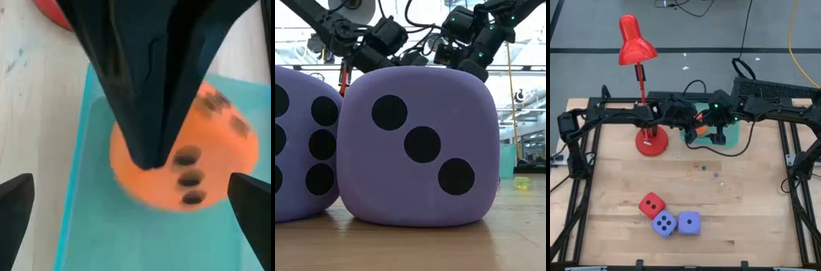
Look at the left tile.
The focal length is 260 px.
How far in the gripper's pointing direction does the orange die at x=189, y=167 lie beyond the fingertips? [inches] A rough figure will do. Answer in a sentence.
=> The orange die at x=189, y=167 is 2 inches ahead.
How far are you from the teal bin at x=79, y=228? Measure from the fingertips. [inches] A rough figure will do. Tell me briefly.
=> About 6 inches.
Tell me which way, left or right, the TCP should go for the orange die at x=189, y=167. Tell me briefly.
=> Confirmed: right.
